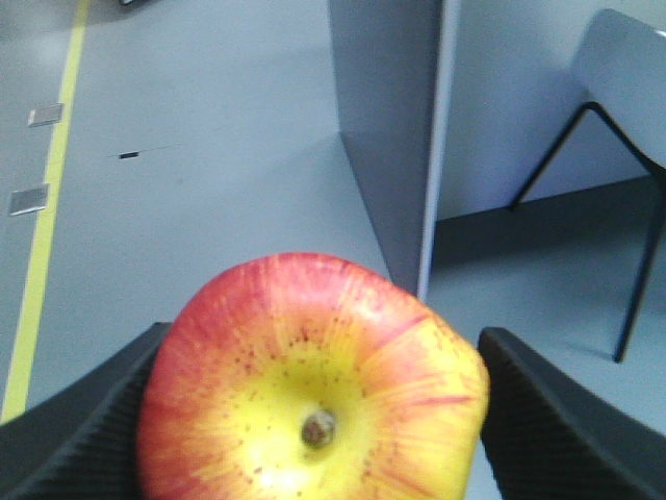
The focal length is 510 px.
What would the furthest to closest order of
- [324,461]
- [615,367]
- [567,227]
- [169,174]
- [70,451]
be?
[169,174] → [567,227] → [615,367] → [324,461] → [70,451]

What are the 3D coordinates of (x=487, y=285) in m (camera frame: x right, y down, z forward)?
(0.410, 0.138, 1.354)

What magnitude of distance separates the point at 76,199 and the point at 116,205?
0.146 meters

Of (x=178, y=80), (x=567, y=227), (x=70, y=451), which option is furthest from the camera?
(x=178, y=80)

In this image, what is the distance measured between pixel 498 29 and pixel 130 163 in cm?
128.0

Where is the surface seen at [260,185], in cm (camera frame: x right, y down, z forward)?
(-22.8, -15.3, 164.8)

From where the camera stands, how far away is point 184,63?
6.941 ft

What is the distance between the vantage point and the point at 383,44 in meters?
0.931

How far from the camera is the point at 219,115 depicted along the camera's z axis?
188.9 cm

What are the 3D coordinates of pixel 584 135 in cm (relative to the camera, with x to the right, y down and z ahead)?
(64.8, -25.1, 132.7)

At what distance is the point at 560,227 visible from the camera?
1.456 metres

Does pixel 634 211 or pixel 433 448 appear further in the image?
pixel 634 211

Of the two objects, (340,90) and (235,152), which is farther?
(235,152)

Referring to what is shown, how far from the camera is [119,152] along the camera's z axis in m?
1.807

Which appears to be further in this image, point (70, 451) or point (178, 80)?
point (178, 80)

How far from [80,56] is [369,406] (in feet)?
8.204

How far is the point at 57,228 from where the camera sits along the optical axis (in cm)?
161.1

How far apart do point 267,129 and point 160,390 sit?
5.817 ft

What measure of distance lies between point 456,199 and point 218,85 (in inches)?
42.71

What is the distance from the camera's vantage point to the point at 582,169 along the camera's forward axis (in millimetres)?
1442

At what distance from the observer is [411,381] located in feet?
0.322

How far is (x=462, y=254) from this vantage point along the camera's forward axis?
1422mm

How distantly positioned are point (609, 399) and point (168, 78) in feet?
6.060
